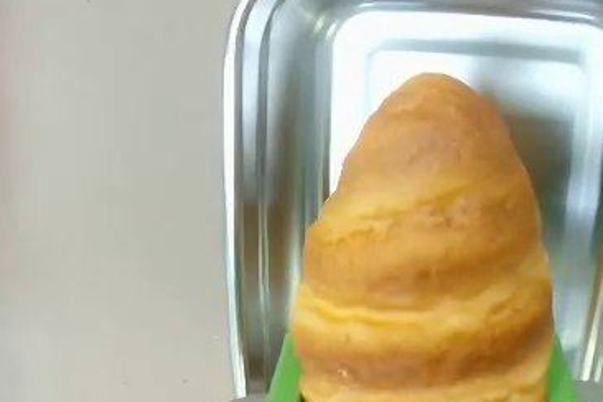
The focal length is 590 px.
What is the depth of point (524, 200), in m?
0.111
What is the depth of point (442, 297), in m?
0.102
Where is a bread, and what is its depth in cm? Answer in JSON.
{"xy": [425, 331], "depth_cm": 10.1}
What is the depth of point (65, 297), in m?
0.261
